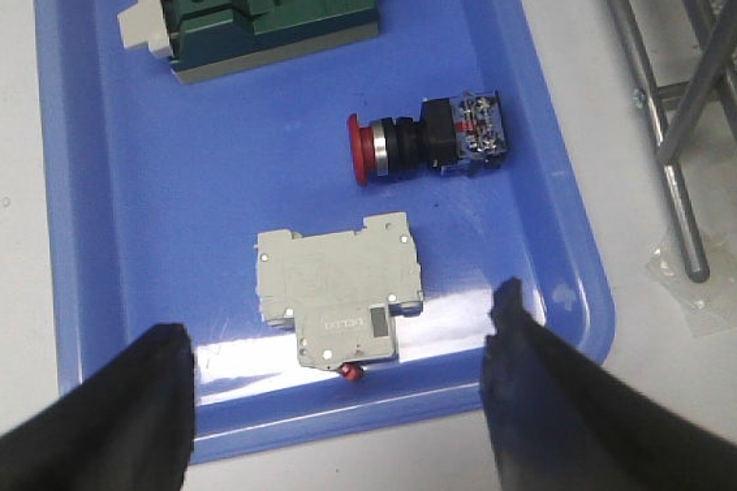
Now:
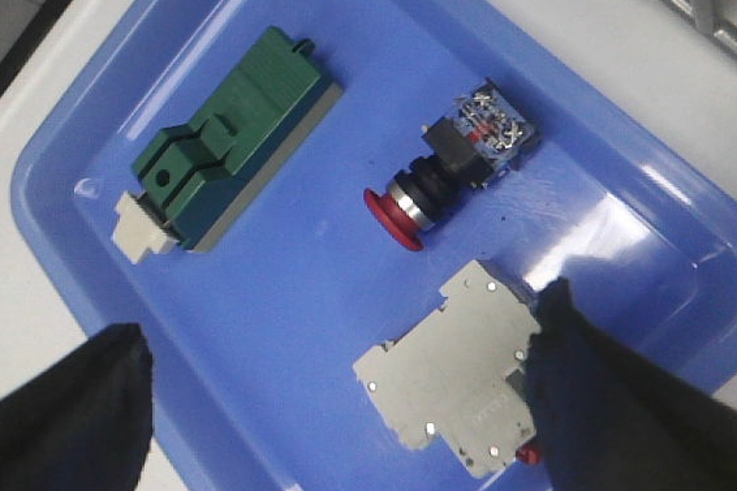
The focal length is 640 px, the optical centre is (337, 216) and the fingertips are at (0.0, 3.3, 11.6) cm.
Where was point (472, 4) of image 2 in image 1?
[521, 32]
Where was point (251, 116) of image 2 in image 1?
out of view
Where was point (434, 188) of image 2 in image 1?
[407, 145]
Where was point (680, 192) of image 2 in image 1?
[575, 257]
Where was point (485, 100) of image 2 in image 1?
[484, 106]
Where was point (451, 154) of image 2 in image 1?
[435, 129]
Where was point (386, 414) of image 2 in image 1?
[261, 283]
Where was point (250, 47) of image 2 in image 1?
out of view
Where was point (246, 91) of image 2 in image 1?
out of view
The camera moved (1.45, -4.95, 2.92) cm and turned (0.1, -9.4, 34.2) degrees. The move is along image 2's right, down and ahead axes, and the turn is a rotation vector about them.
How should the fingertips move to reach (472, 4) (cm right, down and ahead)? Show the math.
Same point in image 1: (521, 32)
Lens distortion: small
Without the rotation = (521, 32) rotated by (-0.1, 9.4, -34.2) degrees = (489, -81)
Parallax in y = -81 − 4 = -85 px
Pixels from centre = -81 − 216 = -297 px
Depth = (focal length × move down − pixels from centre × move ahead) / parallax = (640 × (-4.95) − (-297) × 2.92) / (-85) = (-3168 − (-867.24)) / (-85) = -2300.76 / (-85) = 27.1 cm
Right of the camera = (x − centre x) × depth / focal length = (472 − 337) × 27.1 / 640 = 5.7 cm
Down from the camera = (y − centre y) × depth / focal length = (4 − 216) × 27.1 / 640 = -9.0 cm
From the fingertips = (right, down, depth) − fingertips = (5.7, -9.0, 27.1) − (0.0, 3.3, 11.6) = (5.7, -12.3, 15.5) cm
Would closing now pinch that exact spot? no
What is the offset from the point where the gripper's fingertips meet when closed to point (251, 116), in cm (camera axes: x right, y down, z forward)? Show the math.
Same point in image 1: out of view, so can't triangulate
Estimated depth ≈ 30.8 cm
Right of the camera = (x − centre x) × depth / focal length = (251 − 337) × 30.8 / 640 = -4.1 cm
Down from the camera = (y − centre y) × depth / focal length = (116 − 216) × 30.8 / 640 = -4.8 cm
From the fingertips = (right, down, depth) − fingertips = (-4.1, -4.8, 30.8) − (0.0, 3.3, 11.6) = (-4.1, -8.1, 19.2) cm
Would closing now pinch that exact spot? no
